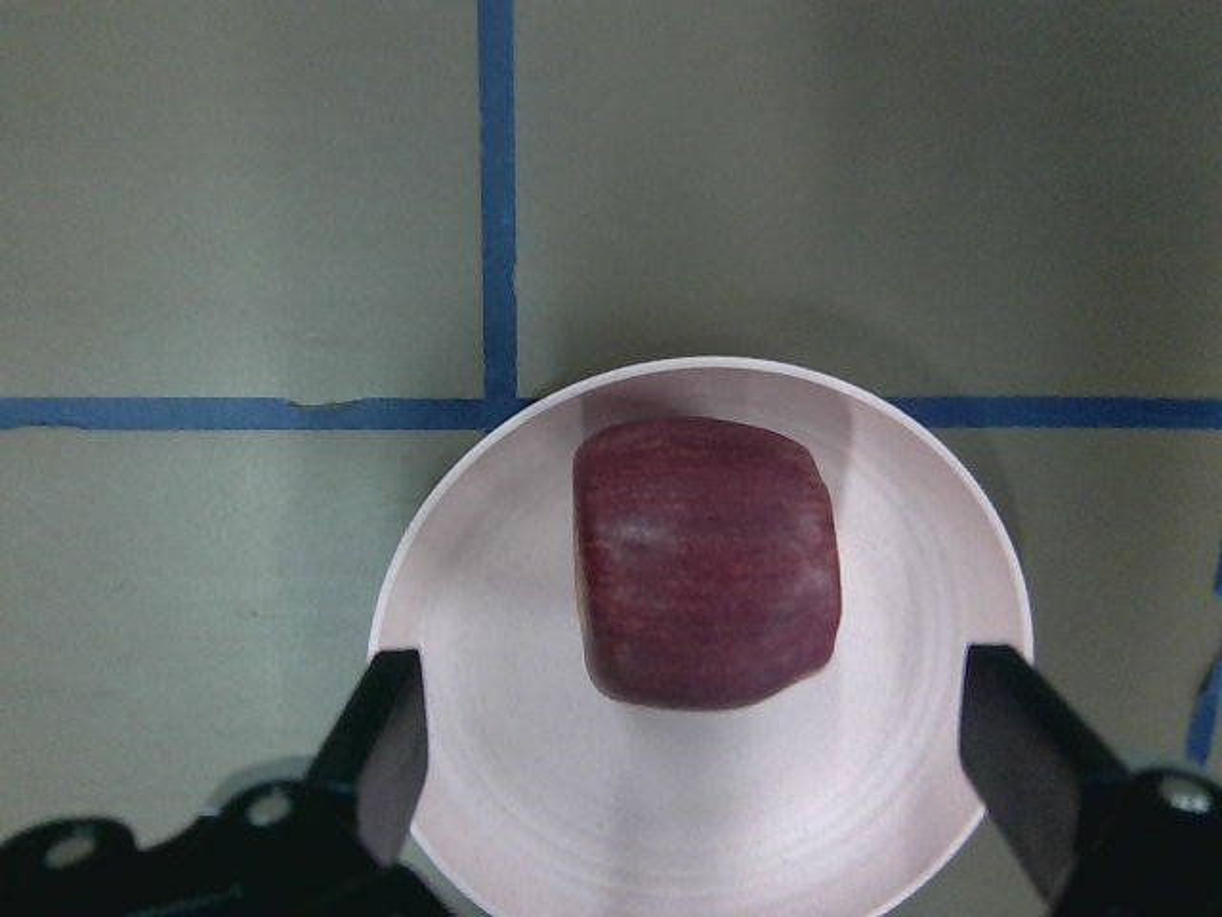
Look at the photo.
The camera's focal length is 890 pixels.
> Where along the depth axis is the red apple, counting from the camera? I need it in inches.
8.0 in
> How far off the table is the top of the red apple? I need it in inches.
2.7 in
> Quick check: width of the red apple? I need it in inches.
2.4 in
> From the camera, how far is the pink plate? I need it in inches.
11.4 in
